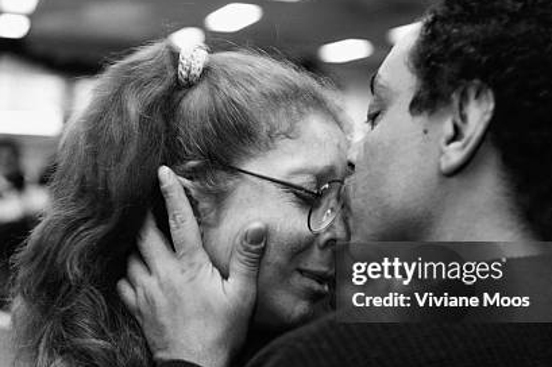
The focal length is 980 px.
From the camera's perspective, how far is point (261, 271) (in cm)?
116

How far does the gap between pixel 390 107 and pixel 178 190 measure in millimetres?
324

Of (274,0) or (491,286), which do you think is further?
(274,0)

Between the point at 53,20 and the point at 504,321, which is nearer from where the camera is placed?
the point at 504,321

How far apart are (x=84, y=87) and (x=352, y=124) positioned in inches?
16.0

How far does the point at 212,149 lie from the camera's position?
1194 mm

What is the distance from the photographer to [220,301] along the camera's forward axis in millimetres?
1083

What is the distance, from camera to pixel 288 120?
123 centimetres

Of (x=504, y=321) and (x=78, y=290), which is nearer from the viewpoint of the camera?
(x=504, y=321)

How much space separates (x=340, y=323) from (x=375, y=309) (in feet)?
0.25

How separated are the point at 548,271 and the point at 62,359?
0.61 m

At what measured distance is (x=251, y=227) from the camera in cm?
114

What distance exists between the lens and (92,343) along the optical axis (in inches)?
44.5

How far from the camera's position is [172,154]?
1.21m

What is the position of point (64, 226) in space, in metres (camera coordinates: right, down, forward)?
(-0.26, 0.05, 1.21)

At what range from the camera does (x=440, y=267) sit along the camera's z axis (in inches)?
32.6

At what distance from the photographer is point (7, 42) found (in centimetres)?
870

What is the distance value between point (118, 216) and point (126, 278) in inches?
3.1

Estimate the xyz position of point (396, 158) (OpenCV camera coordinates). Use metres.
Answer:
(0.11, -0.02, 0.90)

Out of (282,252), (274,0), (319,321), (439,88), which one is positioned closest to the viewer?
(319,321)

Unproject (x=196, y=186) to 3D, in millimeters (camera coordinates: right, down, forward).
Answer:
(-97, 4, 1185)

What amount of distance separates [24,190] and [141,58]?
4.67 metres

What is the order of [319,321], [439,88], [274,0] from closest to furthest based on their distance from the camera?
[319,321], [439,88], [274,0]
